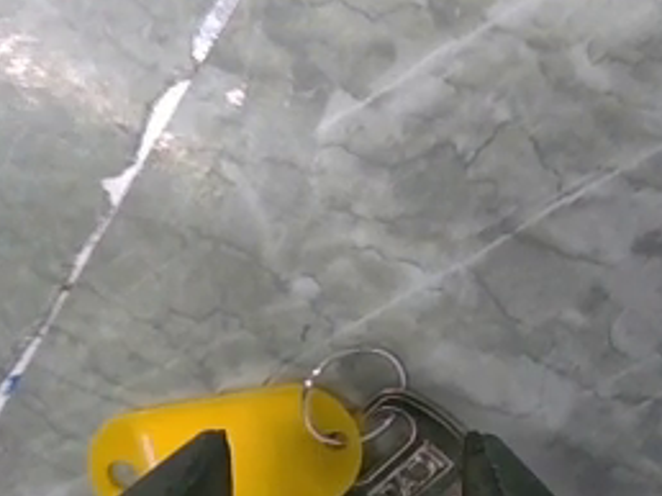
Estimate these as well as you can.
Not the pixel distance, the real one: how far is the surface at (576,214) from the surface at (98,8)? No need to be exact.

approx. 8 cm

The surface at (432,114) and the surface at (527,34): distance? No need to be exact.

approx. 2 cm

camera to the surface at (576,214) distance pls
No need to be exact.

approx. 15 cm

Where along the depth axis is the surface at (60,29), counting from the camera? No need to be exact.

approx. 16 cm

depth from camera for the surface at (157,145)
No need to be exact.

approx. 16 cm

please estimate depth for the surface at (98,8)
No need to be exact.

approx. 16 cm

